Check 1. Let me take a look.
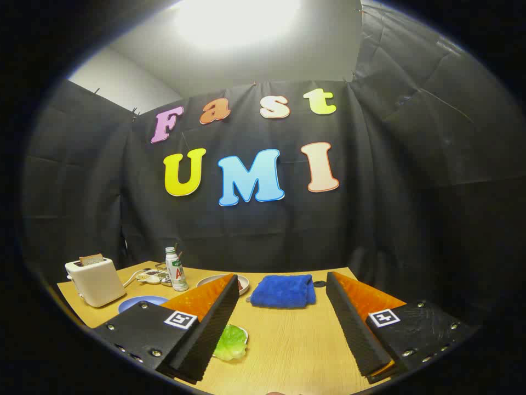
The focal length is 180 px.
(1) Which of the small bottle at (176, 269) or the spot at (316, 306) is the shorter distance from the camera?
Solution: the spot at (316, 306)
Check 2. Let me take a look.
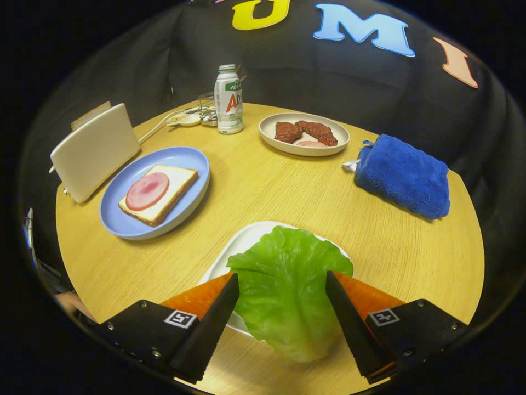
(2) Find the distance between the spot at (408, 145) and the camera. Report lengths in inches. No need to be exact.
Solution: 10 inches
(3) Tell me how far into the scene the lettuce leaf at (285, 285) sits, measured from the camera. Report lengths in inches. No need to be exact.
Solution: 5 inches
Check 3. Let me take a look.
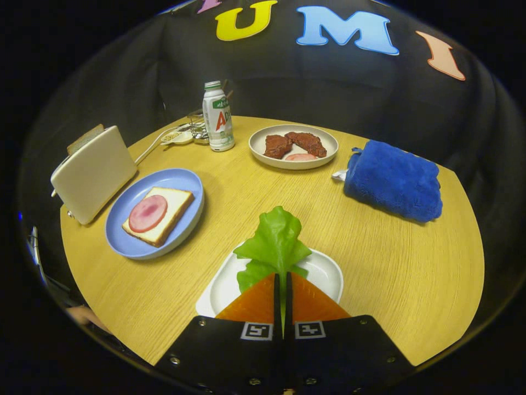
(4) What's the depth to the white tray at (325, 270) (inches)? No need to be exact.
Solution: 7 inches
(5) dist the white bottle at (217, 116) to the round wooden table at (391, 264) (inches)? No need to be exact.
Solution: 18 inches
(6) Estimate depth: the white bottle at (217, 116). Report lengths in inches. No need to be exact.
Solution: 14 inches
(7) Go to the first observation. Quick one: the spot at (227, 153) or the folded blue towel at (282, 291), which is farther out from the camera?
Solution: the spot at (227, 153)
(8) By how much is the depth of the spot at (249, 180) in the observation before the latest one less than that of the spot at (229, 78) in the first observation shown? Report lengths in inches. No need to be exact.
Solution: 56 inches
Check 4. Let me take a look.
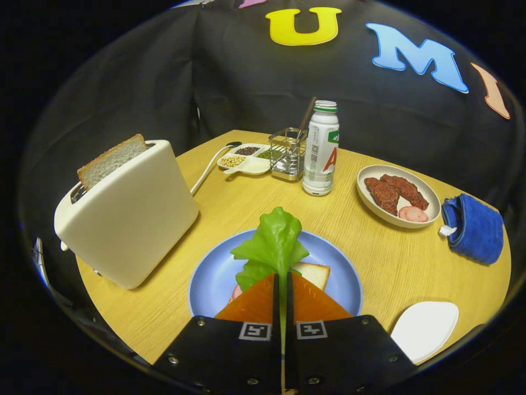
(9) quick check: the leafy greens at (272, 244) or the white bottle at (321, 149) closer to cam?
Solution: the leafy greens
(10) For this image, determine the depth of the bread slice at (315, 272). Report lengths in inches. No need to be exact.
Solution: 8 inches
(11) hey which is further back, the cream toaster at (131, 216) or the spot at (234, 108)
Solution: the spot at (234, 108)
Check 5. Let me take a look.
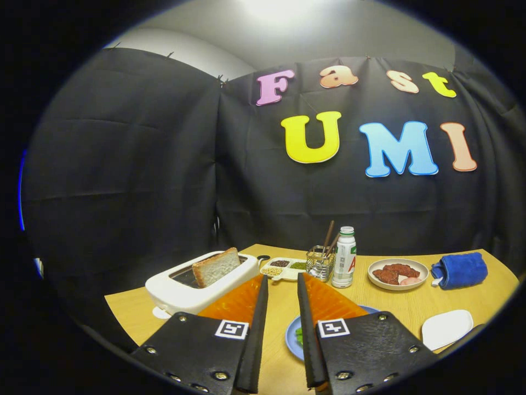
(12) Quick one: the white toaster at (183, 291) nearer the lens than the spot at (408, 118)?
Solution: yes
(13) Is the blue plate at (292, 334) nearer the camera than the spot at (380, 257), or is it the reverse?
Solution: the blue plate at (292, 334)
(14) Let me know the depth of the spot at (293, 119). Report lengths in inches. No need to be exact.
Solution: 35 inches
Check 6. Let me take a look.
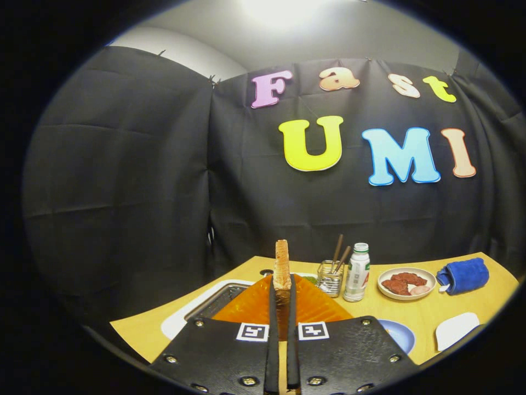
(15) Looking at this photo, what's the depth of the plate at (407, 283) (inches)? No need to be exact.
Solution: 14 inches
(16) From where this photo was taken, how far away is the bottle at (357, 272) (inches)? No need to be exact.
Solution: 15 inches
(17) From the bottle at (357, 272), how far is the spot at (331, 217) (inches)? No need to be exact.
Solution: 16 inches
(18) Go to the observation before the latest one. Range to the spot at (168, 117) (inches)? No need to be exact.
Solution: 34 inches
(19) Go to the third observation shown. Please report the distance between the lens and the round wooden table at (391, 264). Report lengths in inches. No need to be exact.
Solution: 7 inches
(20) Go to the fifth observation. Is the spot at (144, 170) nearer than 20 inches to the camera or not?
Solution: no
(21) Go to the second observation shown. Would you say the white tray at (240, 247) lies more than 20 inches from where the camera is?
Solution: no
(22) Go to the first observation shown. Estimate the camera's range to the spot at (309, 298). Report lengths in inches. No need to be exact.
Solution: 17 inches
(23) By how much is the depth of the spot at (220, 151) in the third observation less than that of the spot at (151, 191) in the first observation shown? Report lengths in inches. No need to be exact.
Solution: 23 inches
